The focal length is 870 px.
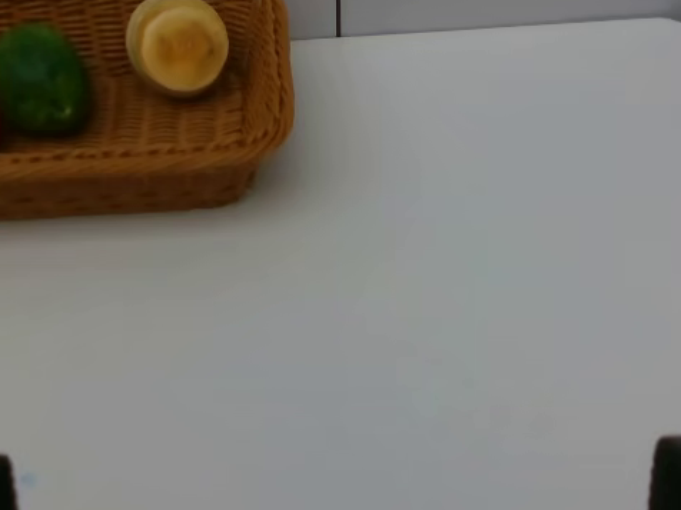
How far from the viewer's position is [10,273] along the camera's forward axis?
1.677 feet

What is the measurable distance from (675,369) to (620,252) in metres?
0.09

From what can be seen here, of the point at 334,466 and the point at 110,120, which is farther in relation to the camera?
the point at 110,120

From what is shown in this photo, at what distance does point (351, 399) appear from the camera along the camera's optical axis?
0.45m

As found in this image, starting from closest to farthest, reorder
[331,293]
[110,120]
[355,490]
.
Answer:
[355,490] → [331,293] → [110,120]

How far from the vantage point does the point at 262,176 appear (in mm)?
573

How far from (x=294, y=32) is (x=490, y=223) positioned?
9.70 inches

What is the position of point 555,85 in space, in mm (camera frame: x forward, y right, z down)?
(643, 156, -123)

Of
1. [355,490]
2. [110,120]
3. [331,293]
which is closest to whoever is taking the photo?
[355,490]

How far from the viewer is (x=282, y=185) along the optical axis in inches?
22.33

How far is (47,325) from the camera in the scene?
48.5 centimetres

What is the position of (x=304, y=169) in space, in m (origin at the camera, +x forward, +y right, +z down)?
(0.577, -0.024, -0.057)

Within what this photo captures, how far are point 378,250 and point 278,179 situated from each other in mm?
91

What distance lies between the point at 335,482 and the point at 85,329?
0.553 ft

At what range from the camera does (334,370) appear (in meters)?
0.46

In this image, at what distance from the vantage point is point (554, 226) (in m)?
0.54

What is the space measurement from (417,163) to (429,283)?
0.353 feet

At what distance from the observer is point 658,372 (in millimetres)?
465

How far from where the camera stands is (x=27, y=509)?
1.335 ft

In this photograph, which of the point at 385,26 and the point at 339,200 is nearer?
the point at 339,200

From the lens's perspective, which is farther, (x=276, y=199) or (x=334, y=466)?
(x=276, y=199)

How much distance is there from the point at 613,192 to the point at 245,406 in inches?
10.86

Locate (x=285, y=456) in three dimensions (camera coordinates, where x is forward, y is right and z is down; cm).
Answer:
(42.8, -2.7, 9.9)
